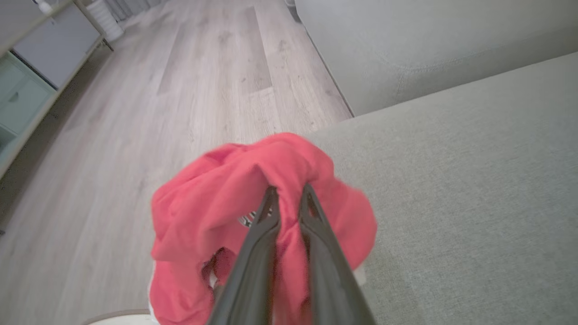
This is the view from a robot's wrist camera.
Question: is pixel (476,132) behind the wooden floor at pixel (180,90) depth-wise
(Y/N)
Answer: N

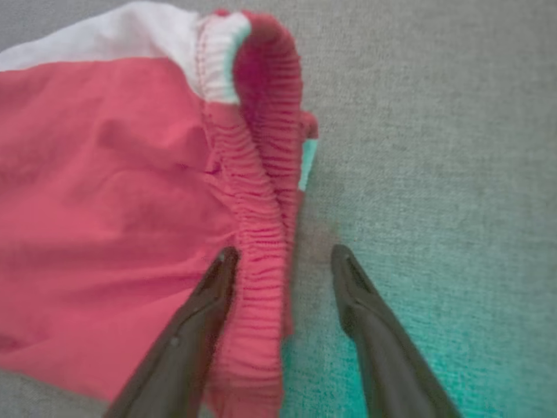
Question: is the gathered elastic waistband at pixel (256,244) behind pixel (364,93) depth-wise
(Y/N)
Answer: N

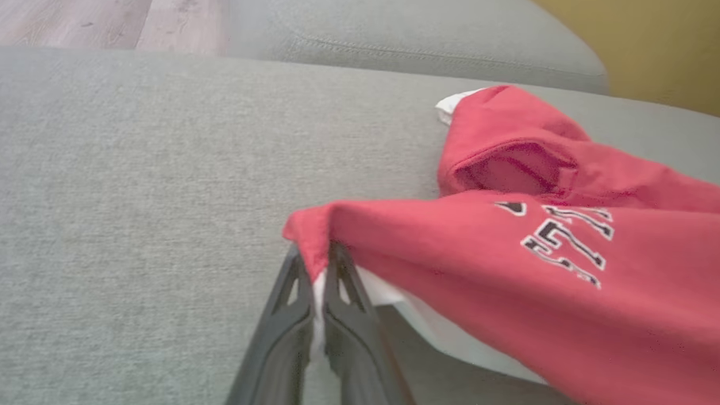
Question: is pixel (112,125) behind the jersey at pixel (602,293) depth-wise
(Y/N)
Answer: Y

